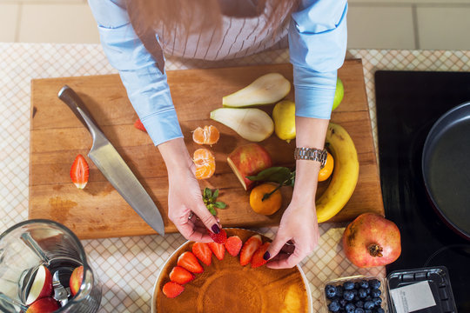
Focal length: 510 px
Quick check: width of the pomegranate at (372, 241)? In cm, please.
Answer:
9.6cm
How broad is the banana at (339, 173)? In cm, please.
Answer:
4.3cm
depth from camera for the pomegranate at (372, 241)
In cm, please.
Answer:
84.3cm
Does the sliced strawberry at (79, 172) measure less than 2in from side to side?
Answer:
yes
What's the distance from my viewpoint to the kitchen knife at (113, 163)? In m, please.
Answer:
0.894m
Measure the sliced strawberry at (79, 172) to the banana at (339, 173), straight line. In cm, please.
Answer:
45.4cm
